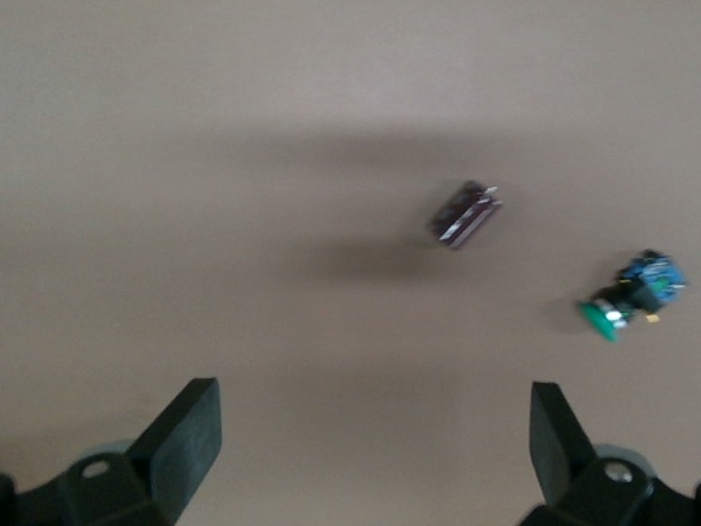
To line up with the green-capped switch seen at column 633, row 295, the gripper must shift right.
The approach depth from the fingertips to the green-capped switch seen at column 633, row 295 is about 10.0 inches.
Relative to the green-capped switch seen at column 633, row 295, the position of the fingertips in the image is lower.
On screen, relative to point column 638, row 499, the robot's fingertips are higher.
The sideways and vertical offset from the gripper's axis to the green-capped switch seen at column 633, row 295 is 7.4 inches right and 1.8 inches down.
